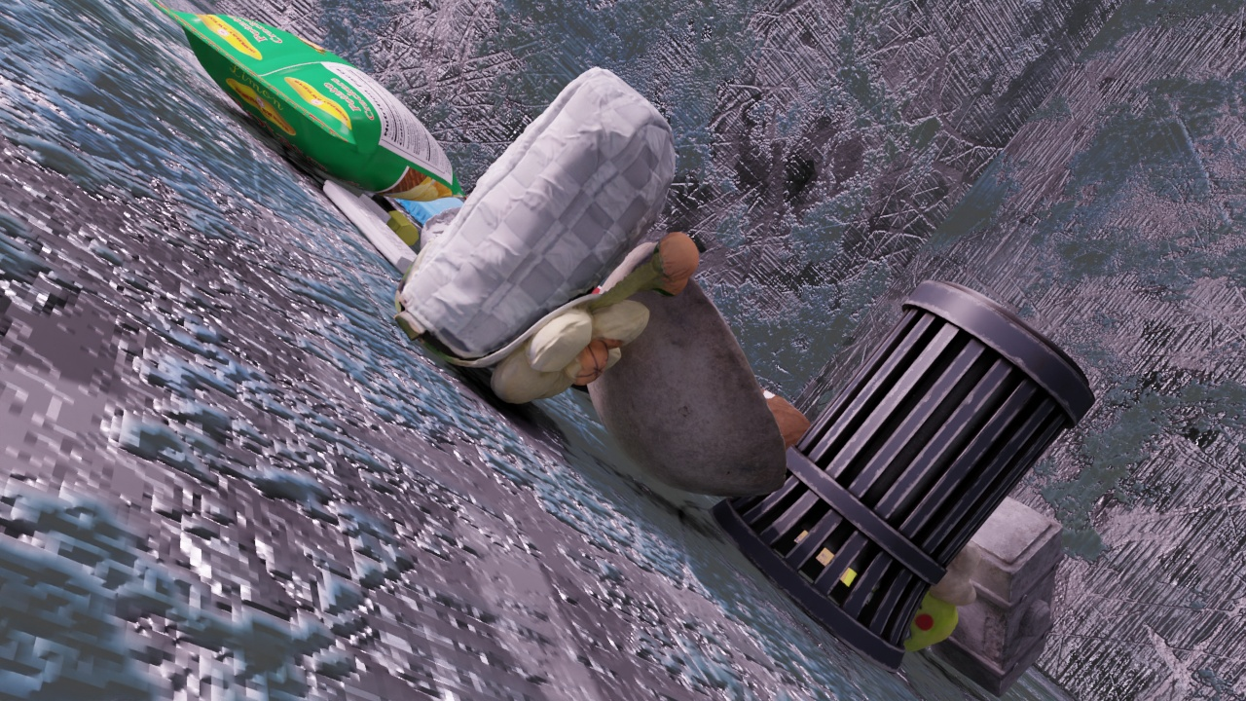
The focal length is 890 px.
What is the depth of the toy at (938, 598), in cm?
70.1
